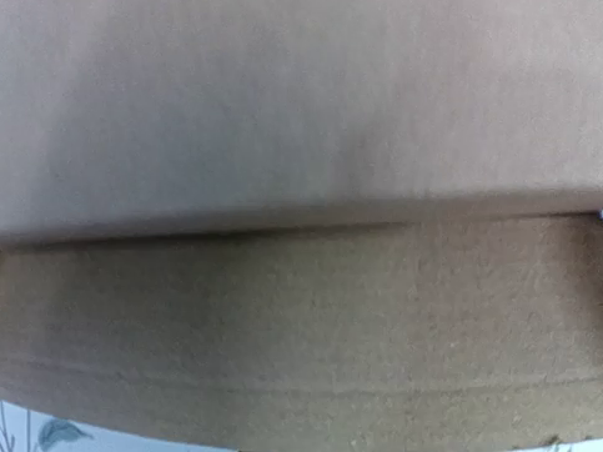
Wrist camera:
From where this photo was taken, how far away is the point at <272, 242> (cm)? About 9.2 centimetres.
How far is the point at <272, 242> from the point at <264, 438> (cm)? Around 4.2 centimetres, point to point.
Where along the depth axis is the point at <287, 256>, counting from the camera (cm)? Approximately 9.0 centimetres.
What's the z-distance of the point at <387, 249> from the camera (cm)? Maybe 8.8 centimetres.
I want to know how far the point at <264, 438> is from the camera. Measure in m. 0.079 metres from the camera.
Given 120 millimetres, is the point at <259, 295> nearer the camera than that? yes
